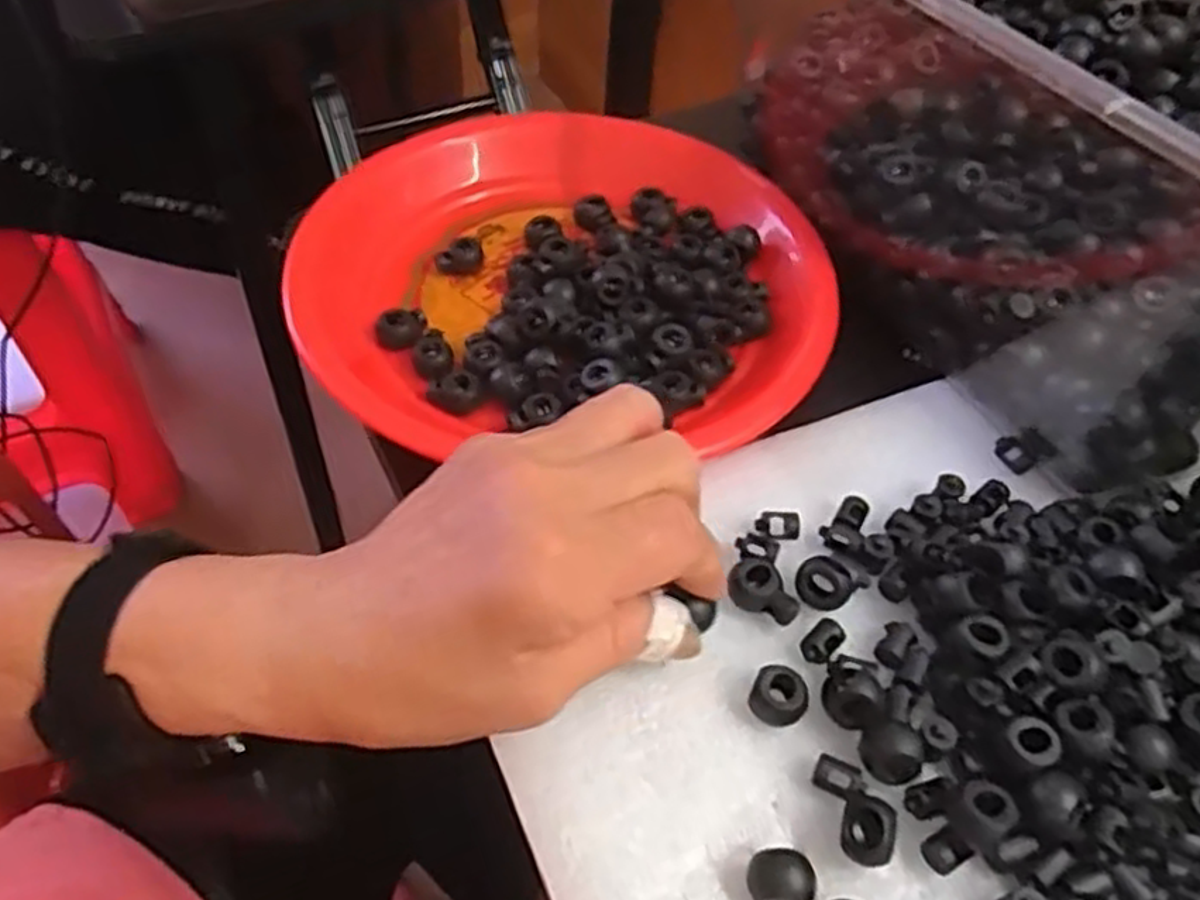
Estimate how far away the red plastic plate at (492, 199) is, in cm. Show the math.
Opposite edges: (283, 286), (838, 286)
Physical size ≈ 25.1 cm
Apparent size = 838 − 283 = 555 px
Focal length ≈ 940 px
Depth = focal length × physical size ÷ apparent size = 940 × 25.1 ÷ 555 = 42.5 cm
